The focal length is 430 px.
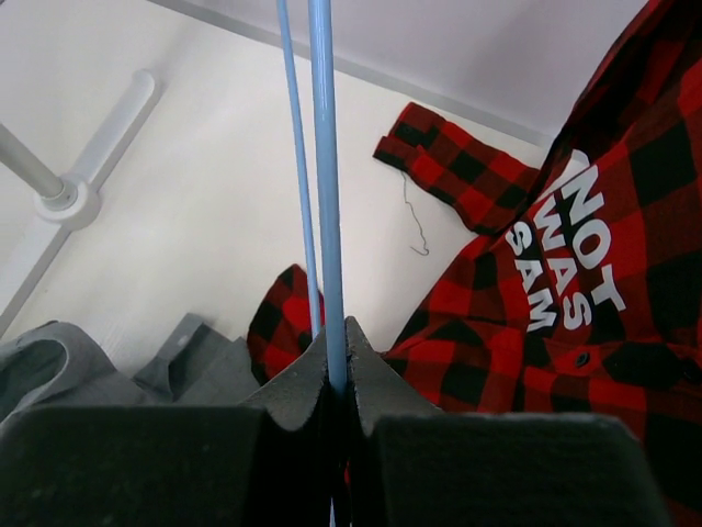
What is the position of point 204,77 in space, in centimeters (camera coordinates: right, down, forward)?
(-18.9, -24.5, 55.1)

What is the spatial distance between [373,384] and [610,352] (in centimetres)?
22.7

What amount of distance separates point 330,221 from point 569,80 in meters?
0.520

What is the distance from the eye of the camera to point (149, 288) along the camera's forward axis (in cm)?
45.7

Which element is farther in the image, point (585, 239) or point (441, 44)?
point (441, 44)

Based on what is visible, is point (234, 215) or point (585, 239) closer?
point (585, 239)

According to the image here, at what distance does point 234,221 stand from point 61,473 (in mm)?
477

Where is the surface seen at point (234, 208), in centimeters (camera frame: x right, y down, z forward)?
(-13.4, -6.8, 49.5)

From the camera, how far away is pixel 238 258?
47.6cm

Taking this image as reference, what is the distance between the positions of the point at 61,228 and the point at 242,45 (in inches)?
12.88

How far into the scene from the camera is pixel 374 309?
0.470m

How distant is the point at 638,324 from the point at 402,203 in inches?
11.93

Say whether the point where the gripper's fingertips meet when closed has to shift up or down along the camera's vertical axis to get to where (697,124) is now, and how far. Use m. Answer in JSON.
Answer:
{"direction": "up", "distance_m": 0.096}

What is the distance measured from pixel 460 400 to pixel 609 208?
0.720ft

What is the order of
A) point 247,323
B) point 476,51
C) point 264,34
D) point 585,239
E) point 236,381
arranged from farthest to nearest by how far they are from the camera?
point 264,34 > point 476,51 > point 247,323 > point 236,381 > point 585,239

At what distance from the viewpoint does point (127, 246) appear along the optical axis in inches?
18.48

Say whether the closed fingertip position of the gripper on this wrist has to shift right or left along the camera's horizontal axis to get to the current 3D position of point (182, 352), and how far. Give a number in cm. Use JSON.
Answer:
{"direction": "left", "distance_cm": 16.5}

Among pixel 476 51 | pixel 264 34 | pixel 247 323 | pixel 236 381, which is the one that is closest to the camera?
pixel 236 381

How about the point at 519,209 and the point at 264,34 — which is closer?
the point at 519,209

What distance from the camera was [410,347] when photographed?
0.403 meters

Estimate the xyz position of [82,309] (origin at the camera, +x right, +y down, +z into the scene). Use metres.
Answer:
(-0.279, 0.044, 0.443)

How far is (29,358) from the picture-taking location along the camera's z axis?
0.813 feet

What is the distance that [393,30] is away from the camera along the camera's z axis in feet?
1.719

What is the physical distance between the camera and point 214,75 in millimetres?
553

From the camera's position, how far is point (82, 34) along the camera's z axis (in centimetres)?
55.6

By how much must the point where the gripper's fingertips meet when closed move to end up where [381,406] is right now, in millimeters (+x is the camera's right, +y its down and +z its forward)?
(9, 5, -72)

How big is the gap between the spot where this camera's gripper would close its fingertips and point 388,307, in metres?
0.327
